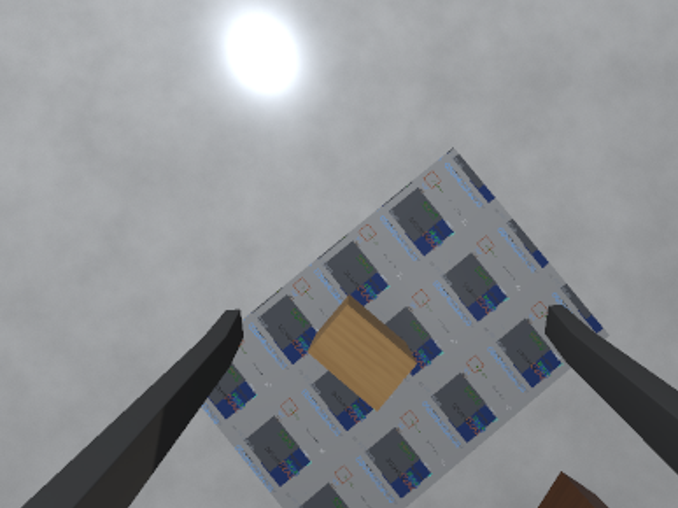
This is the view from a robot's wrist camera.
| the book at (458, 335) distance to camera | 0.280 meters |
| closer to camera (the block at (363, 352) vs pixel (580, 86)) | the block at (363, 352) |
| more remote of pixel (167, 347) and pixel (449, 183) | pixel (167, 347) |
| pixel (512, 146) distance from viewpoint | 0.311 meters |
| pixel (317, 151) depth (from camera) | 0.318 meters |
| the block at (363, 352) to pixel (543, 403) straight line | 0.172 meters |
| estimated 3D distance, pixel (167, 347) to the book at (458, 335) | 0.212 meters |
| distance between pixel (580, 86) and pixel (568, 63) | 0.020 meters |
